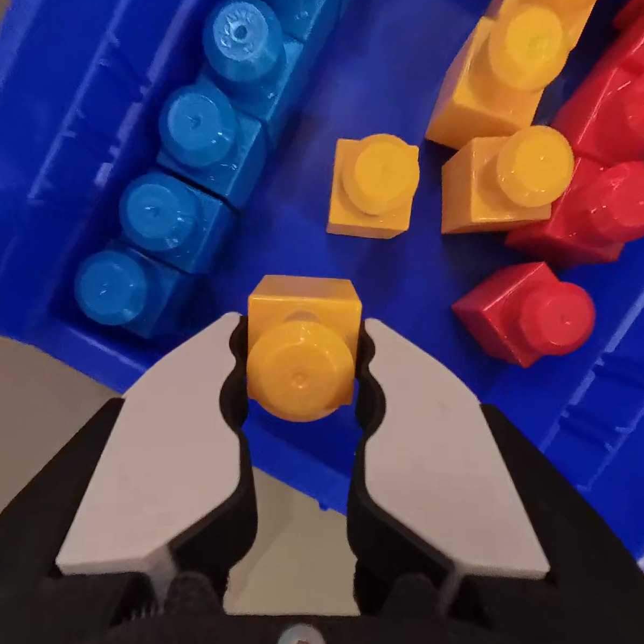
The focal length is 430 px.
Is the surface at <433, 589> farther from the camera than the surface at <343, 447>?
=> no
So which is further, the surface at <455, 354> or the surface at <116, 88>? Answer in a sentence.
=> The surface at <455, 354>, it's more distant.
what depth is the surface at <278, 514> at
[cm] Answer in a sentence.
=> That's 22.3 centimetres.
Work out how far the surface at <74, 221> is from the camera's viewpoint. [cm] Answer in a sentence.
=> It's 15.3 centimetres away.
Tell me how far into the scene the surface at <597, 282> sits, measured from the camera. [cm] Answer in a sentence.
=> The depth is 19.1 centimetres.
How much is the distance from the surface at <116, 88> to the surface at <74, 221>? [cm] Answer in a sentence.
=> That's roughly 4.6 centimetres.
